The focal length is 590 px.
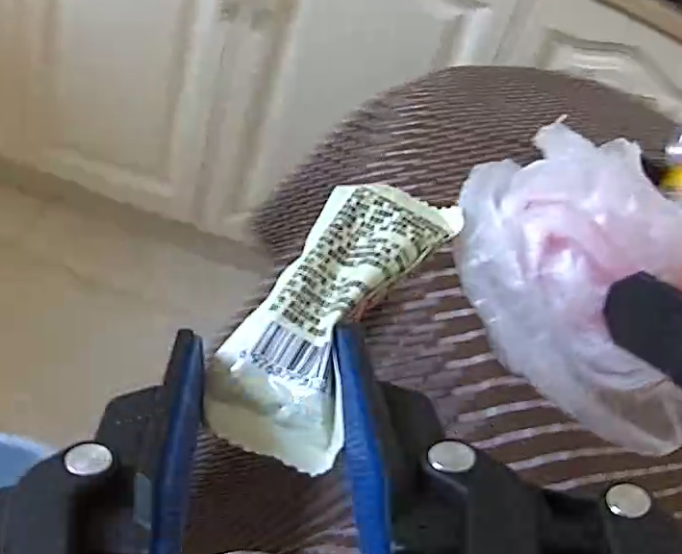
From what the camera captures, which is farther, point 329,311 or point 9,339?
point 9,339

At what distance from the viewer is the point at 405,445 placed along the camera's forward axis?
87 millimetres

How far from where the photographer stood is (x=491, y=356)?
23.8 centimetres

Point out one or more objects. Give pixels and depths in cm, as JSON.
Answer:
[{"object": "wrapper", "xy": [337, 286], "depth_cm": 13.2}]

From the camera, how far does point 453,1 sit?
30.99 inches

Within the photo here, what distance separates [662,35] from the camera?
0.764m

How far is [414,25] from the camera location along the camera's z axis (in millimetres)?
821

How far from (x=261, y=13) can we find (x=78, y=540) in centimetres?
89.3

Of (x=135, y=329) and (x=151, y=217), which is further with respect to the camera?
(x=151, y=217)

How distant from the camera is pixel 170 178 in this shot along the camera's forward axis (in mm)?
1073

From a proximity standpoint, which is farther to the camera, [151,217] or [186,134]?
[151,217]

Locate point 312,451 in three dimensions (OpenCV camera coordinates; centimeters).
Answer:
(-0.5, 3.4, 11.3)

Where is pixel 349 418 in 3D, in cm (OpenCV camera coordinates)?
(0.2, 2.3, 9.6)

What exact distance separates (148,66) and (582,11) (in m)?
0.711

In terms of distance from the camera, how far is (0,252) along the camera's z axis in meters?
1.035

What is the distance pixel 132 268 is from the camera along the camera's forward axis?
44.29 inches

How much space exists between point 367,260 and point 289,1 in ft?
2.618

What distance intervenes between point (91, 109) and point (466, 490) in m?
1.085
